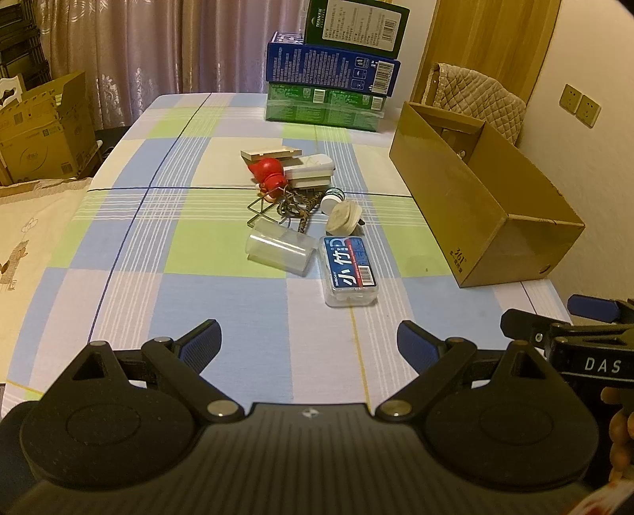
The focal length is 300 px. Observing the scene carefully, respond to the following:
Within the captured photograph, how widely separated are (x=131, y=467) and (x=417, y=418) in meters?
0.061

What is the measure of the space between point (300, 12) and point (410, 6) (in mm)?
695

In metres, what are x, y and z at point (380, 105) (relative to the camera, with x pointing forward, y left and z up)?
(0.597, -0.157, 0.329)

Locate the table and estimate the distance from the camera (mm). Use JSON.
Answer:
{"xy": [222, 301], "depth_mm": 309}

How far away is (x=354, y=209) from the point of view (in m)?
0.385

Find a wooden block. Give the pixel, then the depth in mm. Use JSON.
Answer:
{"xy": [272, 153], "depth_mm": 448}

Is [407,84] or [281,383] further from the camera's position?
[407,84]

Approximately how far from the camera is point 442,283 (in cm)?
36.7

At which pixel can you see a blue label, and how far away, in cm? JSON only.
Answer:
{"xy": [349, 271], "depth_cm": 32.0}

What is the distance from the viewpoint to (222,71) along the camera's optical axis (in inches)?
51.30

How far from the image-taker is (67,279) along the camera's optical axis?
0.286m

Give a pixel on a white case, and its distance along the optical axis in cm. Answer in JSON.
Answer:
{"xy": [309, 168], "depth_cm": 41.3}

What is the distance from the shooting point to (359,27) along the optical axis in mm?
461

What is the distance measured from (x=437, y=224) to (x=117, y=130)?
1.783m

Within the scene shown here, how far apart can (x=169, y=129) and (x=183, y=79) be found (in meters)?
1.036

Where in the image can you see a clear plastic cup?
(279, 252)

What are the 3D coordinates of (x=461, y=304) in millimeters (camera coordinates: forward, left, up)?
(347, -196, -69)

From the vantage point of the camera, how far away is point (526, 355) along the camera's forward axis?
7.2 centimetres

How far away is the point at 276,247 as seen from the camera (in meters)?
0.339

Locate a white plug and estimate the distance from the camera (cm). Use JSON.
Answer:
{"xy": [344, 216], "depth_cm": 37.3}

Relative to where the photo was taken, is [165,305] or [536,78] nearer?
[165,305]

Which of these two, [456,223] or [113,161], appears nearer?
[456,223]

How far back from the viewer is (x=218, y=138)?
0.545m
